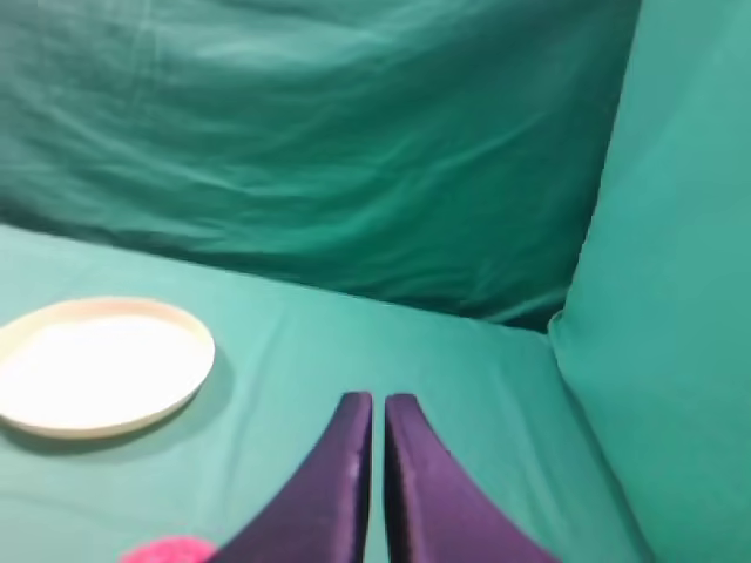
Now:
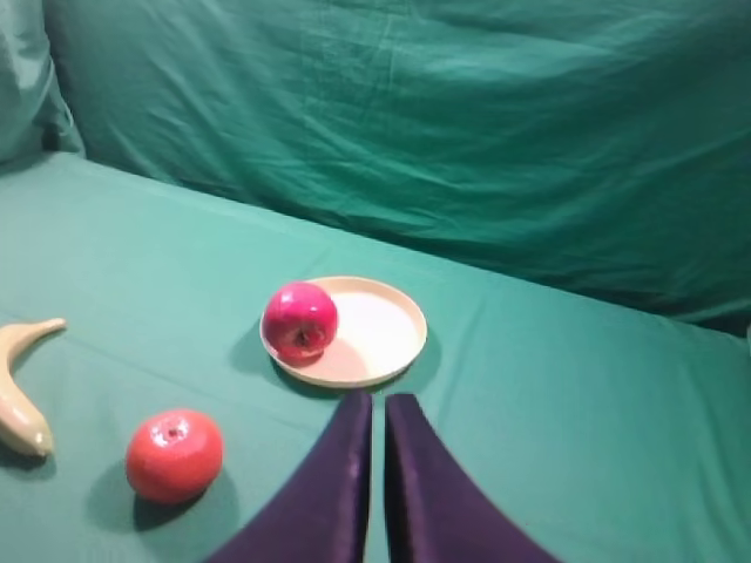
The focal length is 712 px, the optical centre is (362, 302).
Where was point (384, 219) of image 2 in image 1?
[163, 232]
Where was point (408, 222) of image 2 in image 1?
[193, 234]
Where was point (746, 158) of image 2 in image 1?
[540, 151]
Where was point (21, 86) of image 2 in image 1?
out of view
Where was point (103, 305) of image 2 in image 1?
out of view
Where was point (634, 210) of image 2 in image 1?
[434, 210]
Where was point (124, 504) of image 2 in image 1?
out of view
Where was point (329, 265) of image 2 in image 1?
[93, 287]
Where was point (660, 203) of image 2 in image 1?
[459, 201]
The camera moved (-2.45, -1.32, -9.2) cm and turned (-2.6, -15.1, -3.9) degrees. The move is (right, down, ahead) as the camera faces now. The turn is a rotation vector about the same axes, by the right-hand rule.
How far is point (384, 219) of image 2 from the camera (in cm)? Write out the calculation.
In image 1: (163, 232)
Lens distortion: small
Corrected for the turn = (163, 232) rotated by (2.6, 15.1, 3.9) degrees = (361, 195)
Parallax in y = 195 - 219 = -24 px
Pixels from centre = 195 - 302 = -107 px
Depth = (focal length · move down - pixels from centre · move ahead) / parallax = (712 · (-1.32) - (-107) · (-9.2)) / (-24) = (-939.84 - 984.4) / (-24) = -1924.24 / (-24) = 80.2 cm
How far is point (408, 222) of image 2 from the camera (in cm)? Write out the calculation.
In image 1: (193, 234)
Lens distortion: small
Corrected for the turn = (193, 234) rotated by (2.6, 15.1, 3.9) degrees = (389, 198)
Parallax in y = 198 - 222 = -24 px
Pixels from centre = 198 - 302 = -104 px
Depth = (focal length · move down - pixels from centre · move ahead) / parallax = (712 · (-1.32) - (-104) · (-9.2)) / (-24) = (-939.84 - 956.8) / (-24) = -1896.64 / (-24) = 79.0 cm
